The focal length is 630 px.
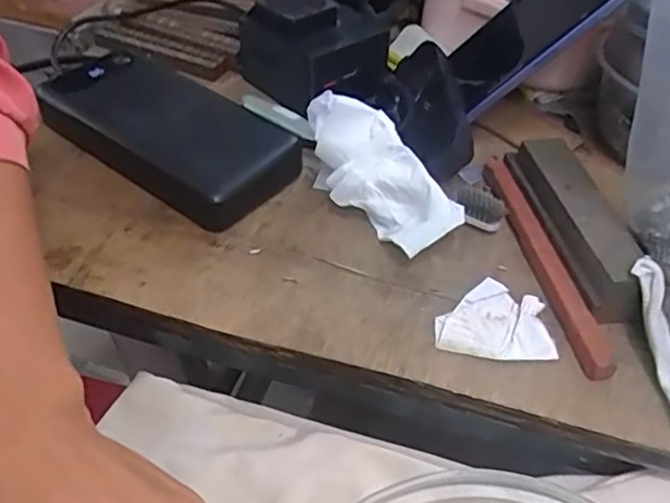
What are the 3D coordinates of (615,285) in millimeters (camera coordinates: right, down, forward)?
(129, 16, 286)

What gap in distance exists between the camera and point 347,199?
0.33m

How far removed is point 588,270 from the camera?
298 millimetres

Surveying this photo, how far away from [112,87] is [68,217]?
94 millimetres

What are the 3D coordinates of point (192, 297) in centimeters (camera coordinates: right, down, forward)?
(-6.7, 2.2, 30.0)

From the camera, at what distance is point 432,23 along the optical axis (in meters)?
0.48

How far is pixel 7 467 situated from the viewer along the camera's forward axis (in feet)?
0.61

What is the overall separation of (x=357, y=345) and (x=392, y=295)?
37mm

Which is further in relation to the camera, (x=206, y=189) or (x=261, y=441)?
(x=206, y=189)

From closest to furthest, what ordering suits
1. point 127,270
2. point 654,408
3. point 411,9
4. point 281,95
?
point 654,408, point 127,270, point 281,95, point 411,9

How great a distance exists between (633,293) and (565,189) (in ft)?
0.23

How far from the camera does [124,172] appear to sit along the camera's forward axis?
1.192ft

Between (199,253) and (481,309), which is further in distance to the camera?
(199,253)

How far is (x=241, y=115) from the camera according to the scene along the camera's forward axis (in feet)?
1.22

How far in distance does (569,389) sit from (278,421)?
13.0 centimetres

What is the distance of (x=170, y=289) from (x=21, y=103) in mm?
109

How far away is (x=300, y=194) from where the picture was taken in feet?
1.19

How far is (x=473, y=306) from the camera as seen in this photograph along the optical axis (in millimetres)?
293

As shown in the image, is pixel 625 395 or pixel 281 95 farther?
pixel 281 95

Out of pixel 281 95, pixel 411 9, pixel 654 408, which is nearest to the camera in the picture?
pixel 654 408

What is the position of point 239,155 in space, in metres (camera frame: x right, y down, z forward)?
(-0.052, -0.052, 0.341)

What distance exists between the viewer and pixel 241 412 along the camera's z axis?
294 millimetres

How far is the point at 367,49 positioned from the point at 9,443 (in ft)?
1.00
